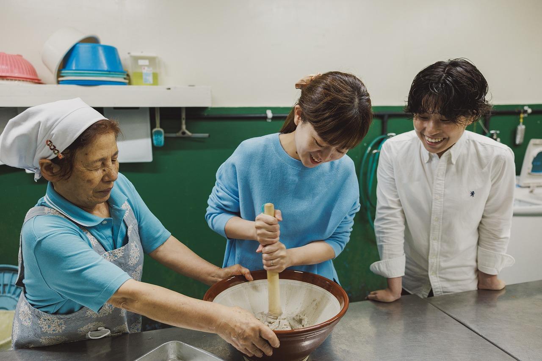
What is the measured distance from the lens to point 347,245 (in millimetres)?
2844

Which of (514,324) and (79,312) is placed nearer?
(79,312)

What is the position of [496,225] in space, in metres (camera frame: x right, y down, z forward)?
(0.96, 0.19, 1.61)

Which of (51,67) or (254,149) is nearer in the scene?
(254,149)

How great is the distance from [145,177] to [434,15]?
2.37 m

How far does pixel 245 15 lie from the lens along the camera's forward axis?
242 cm

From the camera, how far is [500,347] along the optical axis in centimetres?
124

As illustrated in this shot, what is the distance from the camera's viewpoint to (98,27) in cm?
222

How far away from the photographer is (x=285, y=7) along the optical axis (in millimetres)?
2477

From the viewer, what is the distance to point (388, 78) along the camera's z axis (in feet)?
9.02

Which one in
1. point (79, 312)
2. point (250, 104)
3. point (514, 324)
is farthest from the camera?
point (250, 104)

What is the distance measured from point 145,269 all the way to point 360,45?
7.01 ft

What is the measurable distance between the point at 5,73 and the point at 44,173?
129 centimetres

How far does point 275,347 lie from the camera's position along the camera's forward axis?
38.5 inches

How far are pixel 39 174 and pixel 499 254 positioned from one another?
5.82ft

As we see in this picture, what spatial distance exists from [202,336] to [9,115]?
5.67 ft

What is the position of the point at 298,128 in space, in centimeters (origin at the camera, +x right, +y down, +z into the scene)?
(9, -18, 127)

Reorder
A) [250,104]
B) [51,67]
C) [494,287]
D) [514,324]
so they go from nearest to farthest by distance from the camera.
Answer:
[514,324], [494,287], [51,67], [250,104]

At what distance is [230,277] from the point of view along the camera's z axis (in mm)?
1269

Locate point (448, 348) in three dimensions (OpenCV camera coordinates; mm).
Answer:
(578, 550, 1229)

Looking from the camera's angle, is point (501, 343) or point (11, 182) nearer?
point (501, 343)

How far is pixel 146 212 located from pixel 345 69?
1.82 metres

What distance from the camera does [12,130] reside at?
983mm
